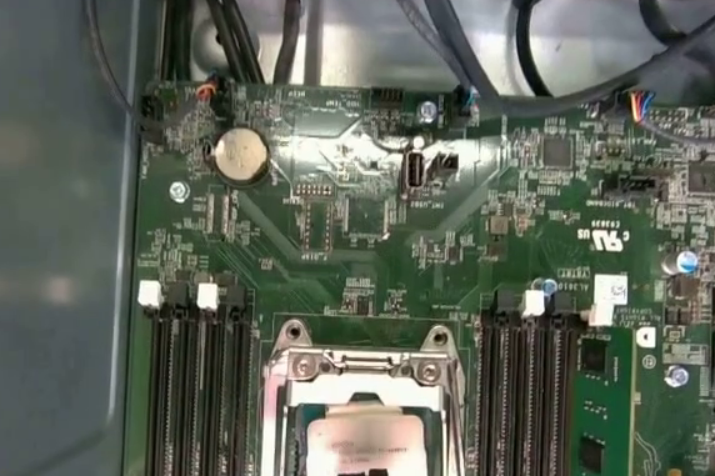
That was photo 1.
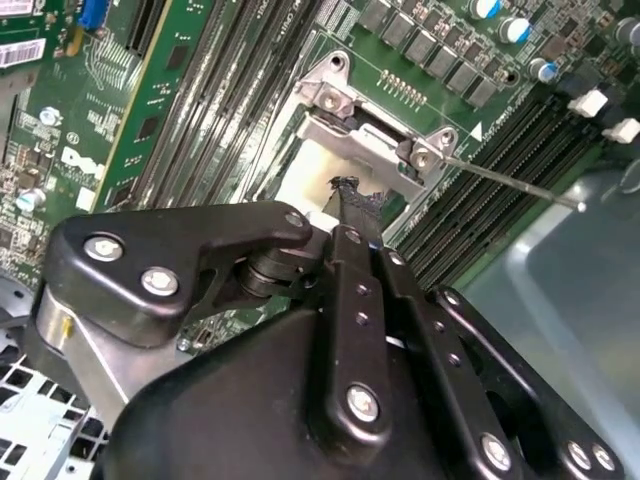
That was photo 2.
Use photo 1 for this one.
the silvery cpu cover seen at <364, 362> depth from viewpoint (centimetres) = 18.4
